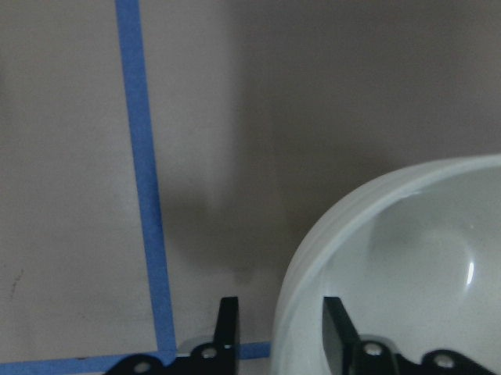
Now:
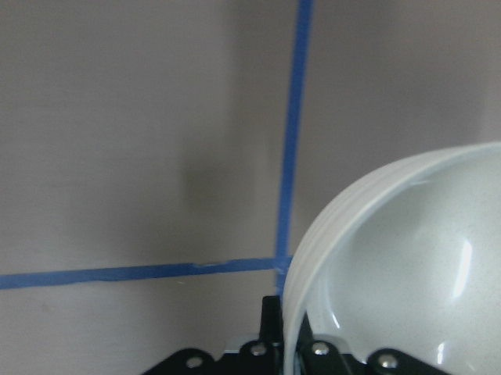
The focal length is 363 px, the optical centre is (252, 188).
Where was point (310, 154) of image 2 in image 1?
out of view
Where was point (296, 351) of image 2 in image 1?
on the gripper
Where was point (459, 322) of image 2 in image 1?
out of view
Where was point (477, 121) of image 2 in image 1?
out of view
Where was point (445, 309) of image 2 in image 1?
out of view
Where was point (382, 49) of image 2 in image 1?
out of view
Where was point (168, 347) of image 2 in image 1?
out of view
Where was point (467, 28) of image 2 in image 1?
out of view
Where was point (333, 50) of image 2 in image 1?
out of view
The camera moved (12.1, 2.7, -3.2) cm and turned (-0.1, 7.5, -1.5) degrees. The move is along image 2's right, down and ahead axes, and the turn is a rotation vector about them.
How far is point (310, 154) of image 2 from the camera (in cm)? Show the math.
Match in image 1: out of view, so can't triangulate
Depth ~ 25.4 cm
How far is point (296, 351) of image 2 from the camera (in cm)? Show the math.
Match in image 1: it moves with the camera, so can't triangulate
Depth ~ 11.8 cm
